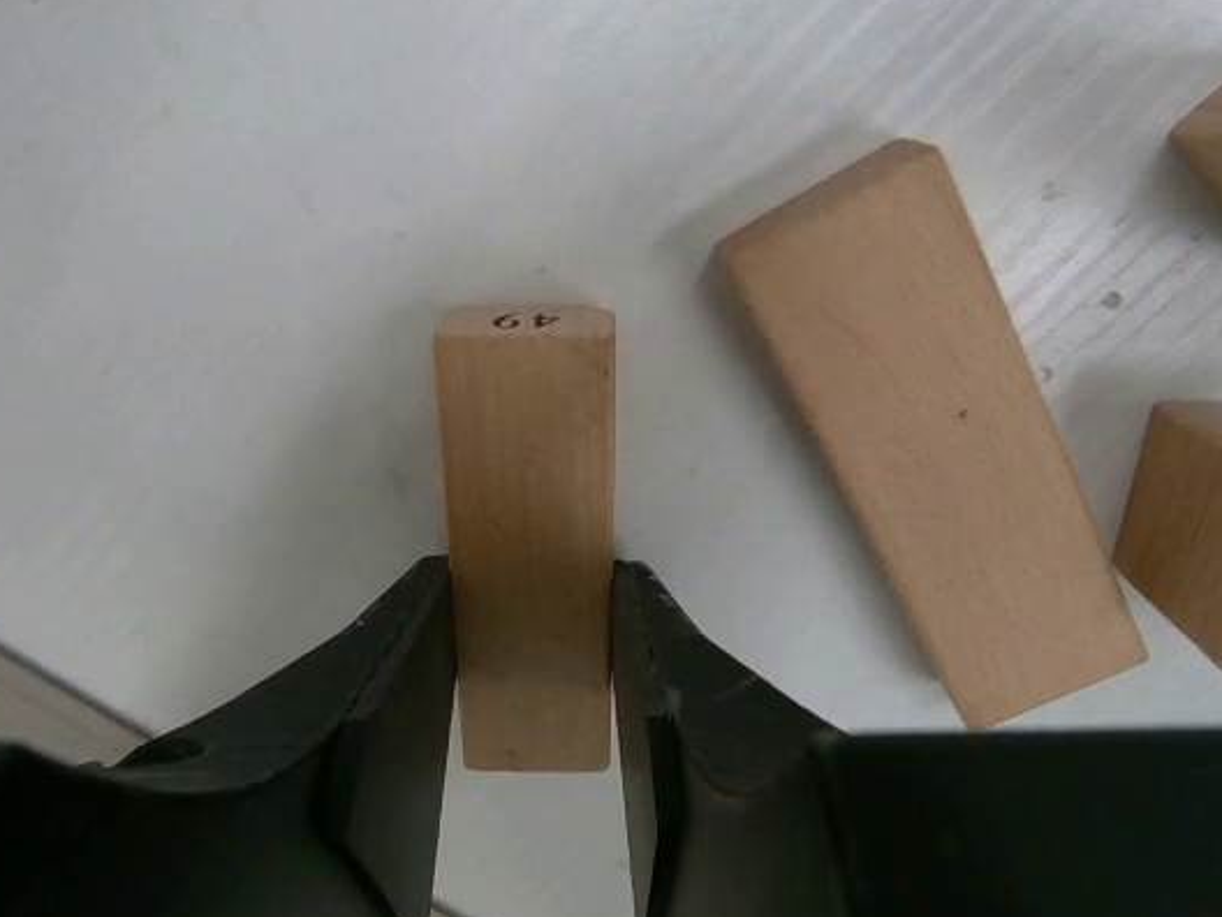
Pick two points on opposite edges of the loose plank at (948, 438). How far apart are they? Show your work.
Actual size ≈ 3.0 cm
Edges: (842, 495), (1040, 389)
Size in the image = √((1040 - 842)² + (495 - 389)²) = 225 px
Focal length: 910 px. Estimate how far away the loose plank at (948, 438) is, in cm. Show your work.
Depth = focal length · actual size / size in the image = 910 · 3.0 / 225 = 12.1 cm
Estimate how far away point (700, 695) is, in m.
0.088
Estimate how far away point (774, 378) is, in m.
0.138
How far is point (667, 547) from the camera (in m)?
0.150
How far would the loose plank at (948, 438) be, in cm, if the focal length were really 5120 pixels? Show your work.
Depth = focal length · actual size / size in the image = 5120 · 3.0 / 225 = 68.3 cm
